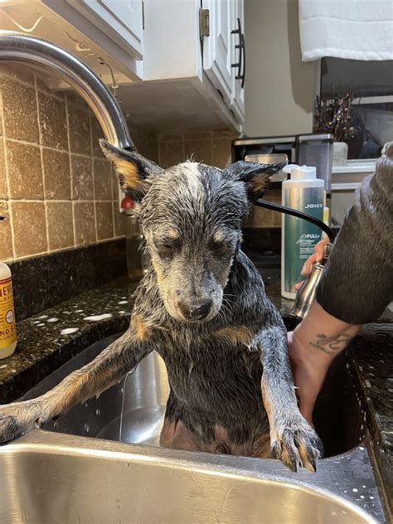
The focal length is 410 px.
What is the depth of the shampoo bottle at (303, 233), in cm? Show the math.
Edges: (296, 164), (294, 299)
Physical size ~ 39.3 cm
Size in pixels = sqrt((296 - 294)**2 + (299 - 164)**2) = 135 px
Distance from the camera = focal length * physical size / size in pixels = 410 * 39.3 / 135 = 119.4 cm
